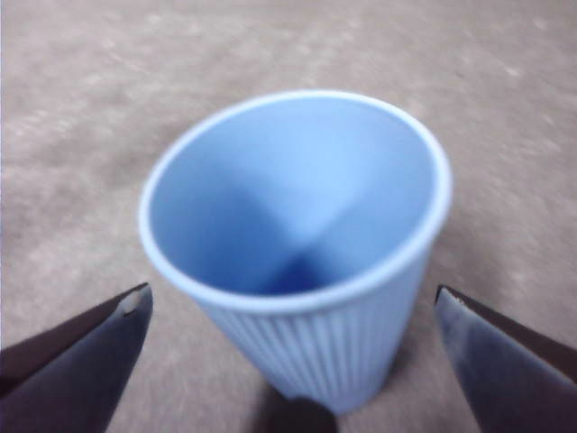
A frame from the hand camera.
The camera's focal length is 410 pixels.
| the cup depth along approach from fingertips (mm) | 30 |
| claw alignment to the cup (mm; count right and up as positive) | -1, 17 |
